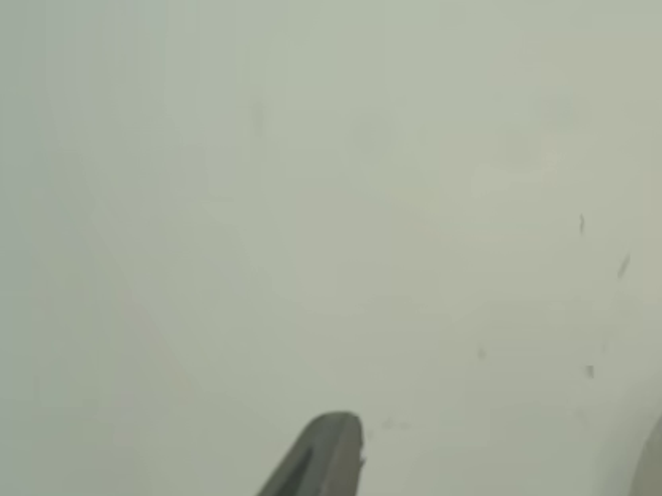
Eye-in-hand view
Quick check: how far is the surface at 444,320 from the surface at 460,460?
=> Approximately 13.3 cm.
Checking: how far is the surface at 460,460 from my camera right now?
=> Approximately 66.1 cm.
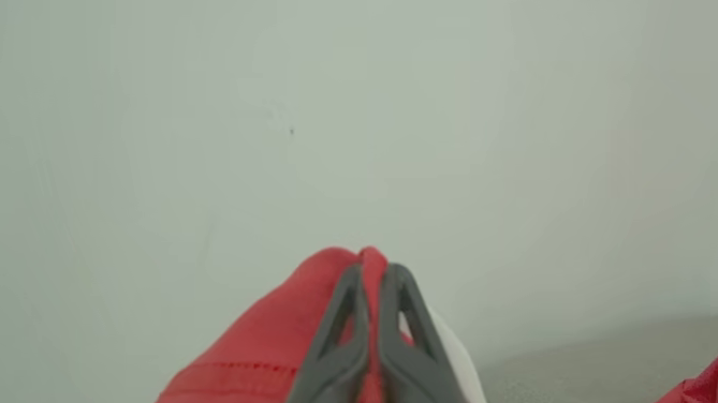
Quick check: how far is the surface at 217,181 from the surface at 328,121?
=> Approximately 14.4 cm.
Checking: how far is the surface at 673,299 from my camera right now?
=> Approximately 105.4 cm.
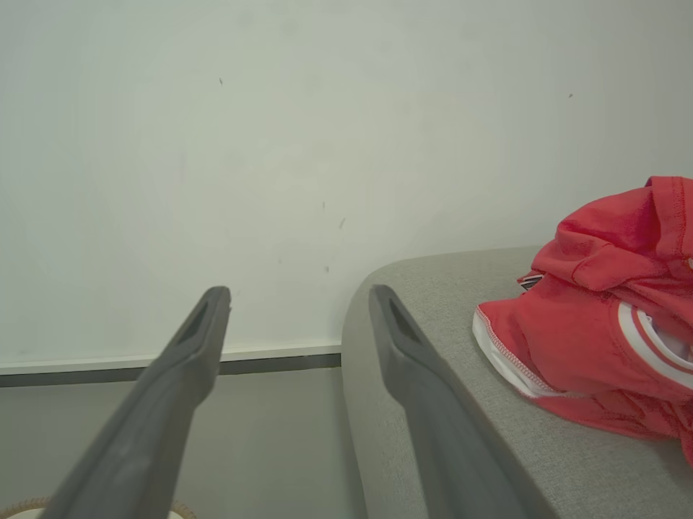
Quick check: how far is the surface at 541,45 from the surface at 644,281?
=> Approximately 45.6 cm.
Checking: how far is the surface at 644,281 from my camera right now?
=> Approximately 24.7 cm.
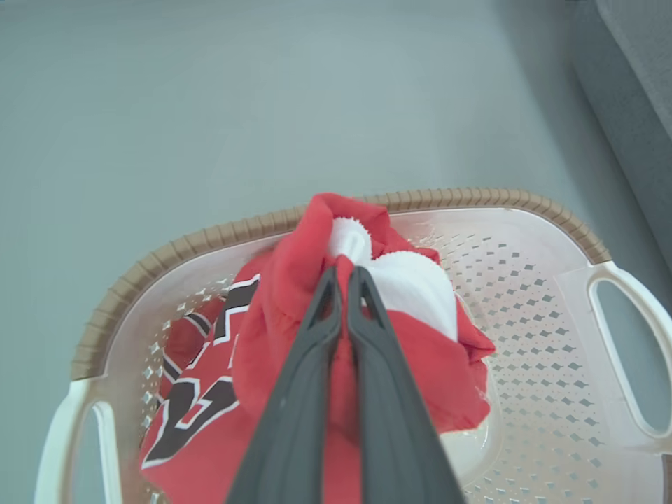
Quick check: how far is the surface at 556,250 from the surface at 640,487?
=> Approximately 14.7 cm.
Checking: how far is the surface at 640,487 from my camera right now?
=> Approximately 17.4 cm.
